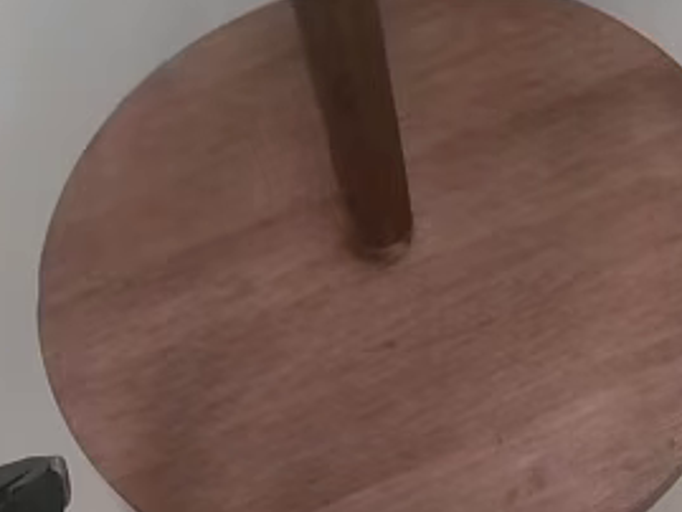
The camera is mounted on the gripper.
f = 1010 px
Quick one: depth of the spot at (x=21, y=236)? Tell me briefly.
22.9 cm from the camera.
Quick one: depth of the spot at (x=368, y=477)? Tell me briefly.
17.5 cm from the camera.
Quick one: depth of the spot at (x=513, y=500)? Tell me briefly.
16.8 cm from the camera.
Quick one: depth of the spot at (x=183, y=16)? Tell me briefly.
25.7 cm from the camera.
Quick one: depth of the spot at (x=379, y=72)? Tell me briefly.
16.2 cm from the camera.
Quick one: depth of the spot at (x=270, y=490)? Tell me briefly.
17.7 cm from the camera.
